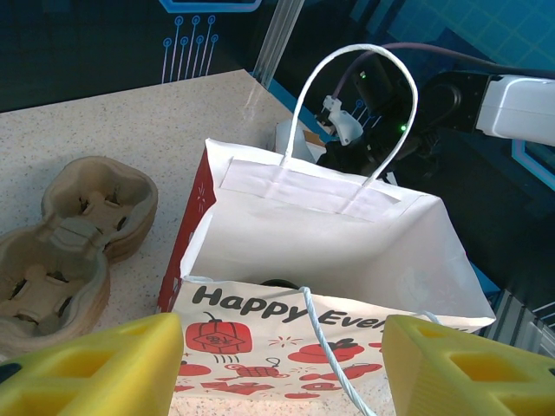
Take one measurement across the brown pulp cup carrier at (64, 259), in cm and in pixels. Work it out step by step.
True size ≈ 9.8 cm
Opposite edges: (14, 230), (108, 284)
Apparent size = √((108 - 14)² + (284 - 230)²) = 108 px
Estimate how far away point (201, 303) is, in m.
0.185
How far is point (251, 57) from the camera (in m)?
0.808
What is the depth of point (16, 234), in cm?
30.6
